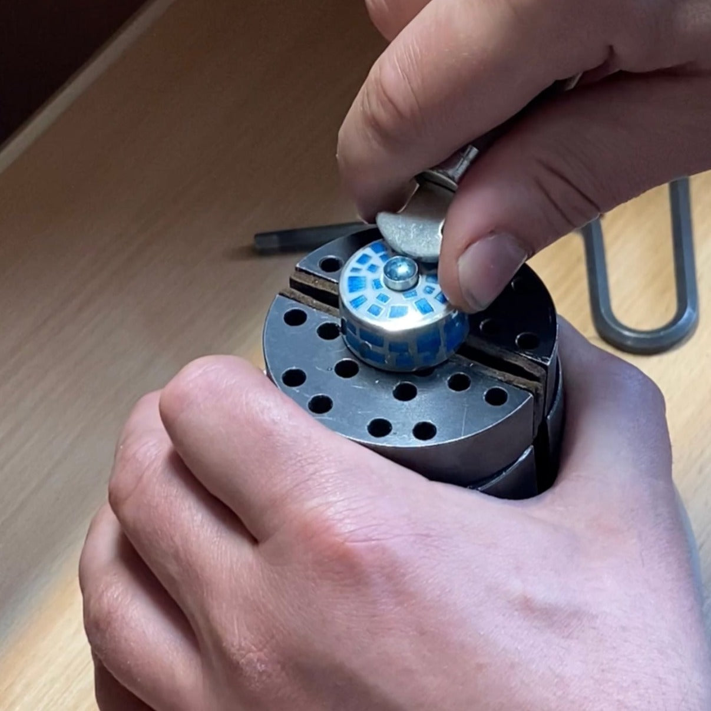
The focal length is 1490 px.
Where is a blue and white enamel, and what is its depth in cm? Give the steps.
Position in the image: (397, 316)
Edge pixels: (341, 271), (449, 356)
Size in pixels = √((449 − 341)² + (356 − 271)²) = 137 px
True size ≈ 2.6 cm
Distance = focal length × true size ÷ size in pixels = 1490 × 2.6 ÷ 137 = 28.3 cm
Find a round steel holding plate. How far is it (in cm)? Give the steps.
Position in the image: (432, 404)
Edge pixels: (265, 323), (559, 429)
Size in pixels = √((559 − 265)² + (429 − 323)²) = 313 px
True size ≈ 6.0 cm
Distance = focal length × true size ÷ size in pixels = 1490 × 6.0 ÷ 313 = 28.6 cm
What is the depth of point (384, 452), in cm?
27.6
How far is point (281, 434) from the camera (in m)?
0.273
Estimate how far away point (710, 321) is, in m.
0.391
